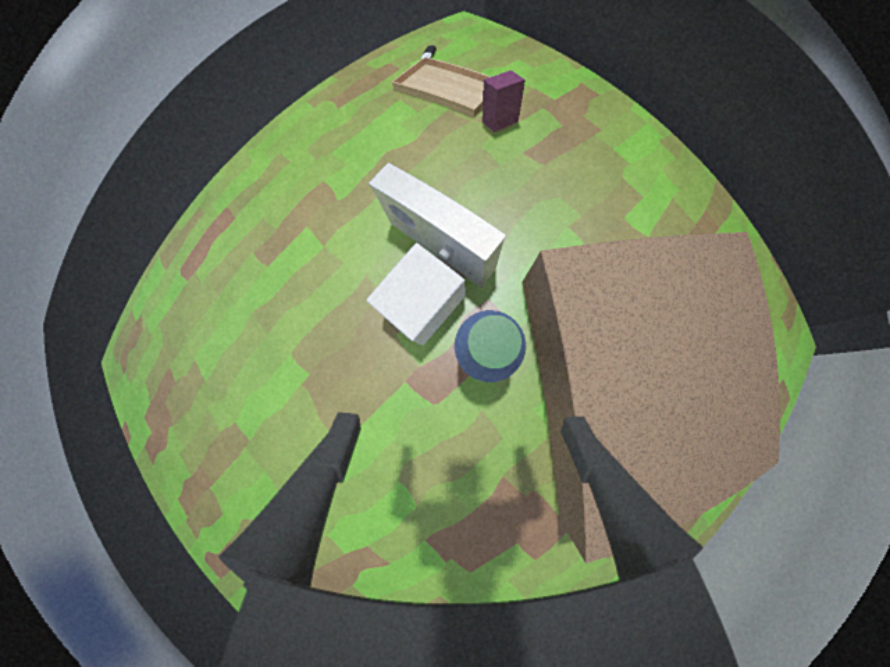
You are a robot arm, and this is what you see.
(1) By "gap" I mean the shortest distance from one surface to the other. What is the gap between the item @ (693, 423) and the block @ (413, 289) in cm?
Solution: 6 cm.
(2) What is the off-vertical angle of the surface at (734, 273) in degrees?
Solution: 90°.
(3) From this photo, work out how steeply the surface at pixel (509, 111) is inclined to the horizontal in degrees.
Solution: 90°.
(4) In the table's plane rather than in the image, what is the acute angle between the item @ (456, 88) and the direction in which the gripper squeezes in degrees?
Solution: 33°.
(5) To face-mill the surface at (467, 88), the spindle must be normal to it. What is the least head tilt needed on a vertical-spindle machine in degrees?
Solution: 0°.
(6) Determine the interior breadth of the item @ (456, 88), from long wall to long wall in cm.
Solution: 7 cm.
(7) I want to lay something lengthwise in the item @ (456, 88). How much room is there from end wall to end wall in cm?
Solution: 13 cm.
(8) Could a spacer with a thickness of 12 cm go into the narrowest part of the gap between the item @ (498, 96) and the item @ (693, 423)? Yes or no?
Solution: Yes.
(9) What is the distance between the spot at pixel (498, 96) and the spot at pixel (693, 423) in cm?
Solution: 35 cm.
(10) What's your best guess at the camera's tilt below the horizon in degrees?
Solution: 82°.
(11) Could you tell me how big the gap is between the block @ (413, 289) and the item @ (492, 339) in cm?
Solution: 2 cm.
